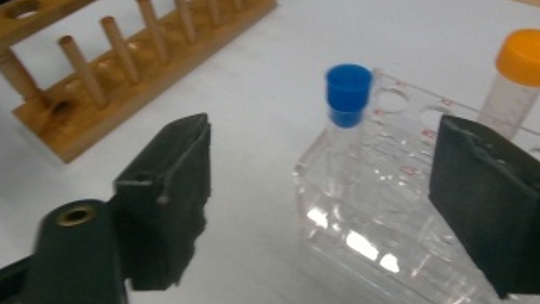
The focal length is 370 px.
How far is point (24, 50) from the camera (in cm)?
35.7
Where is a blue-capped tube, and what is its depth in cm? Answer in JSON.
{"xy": [347, 109], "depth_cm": 13.1}
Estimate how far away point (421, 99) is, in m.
0.184
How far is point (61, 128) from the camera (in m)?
0.262
